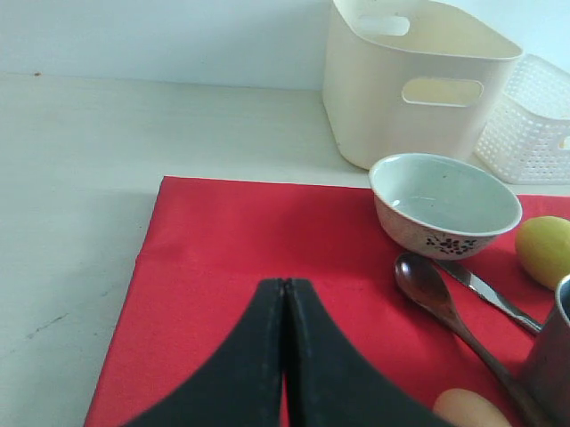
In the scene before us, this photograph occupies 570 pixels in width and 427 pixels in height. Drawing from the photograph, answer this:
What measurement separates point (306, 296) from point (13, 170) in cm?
44.6

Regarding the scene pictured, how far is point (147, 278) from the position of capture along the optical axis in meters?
0.326

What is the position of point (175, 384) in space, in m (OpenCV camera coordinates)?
(-0.065, 0.114, 0.264)

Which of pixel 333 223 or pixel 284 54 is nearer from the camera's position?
pixel 333 223

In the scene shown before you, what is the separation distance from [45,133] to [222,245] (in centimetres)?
29.1

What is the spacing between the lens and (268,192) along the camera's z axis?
431 mm

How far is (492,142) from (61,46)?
0.588 metres

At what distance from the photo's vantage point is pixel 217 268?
0.342m

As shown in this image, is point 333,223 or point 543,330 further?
point 333,223

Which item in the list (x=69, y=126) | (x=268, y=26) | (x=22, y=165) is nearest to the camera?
(x=22, y=165)

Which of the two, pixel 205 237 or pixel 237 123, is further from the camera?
pixel 237 123

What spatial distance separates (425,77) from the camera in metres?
0.410

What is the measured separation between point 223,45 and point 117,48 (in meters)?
0.151

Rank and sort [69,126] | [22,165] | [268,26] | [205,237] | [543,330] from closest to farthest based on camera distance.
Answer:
[543,330] < [205,237] < [22,165] < [69,126] < [268,26]

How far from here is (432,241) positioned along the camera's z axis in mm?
335

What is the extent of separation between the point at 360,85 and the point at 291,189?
0.131 meters

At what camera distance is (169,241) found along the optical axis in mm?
362

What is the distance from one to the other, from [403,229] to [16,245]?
31.5cm

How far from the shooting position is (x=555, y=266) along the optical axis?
341 mm

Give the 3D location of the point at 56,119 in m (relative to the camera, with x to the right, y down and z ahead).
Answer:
(-0.277, -0.091, 0.541)

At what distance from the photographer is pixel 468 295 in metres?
0.346

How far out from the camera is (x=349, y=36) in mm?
464

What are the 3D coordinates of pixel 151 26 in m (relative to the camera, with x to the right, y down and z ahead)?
(-0.183, -0.233, 0.615)
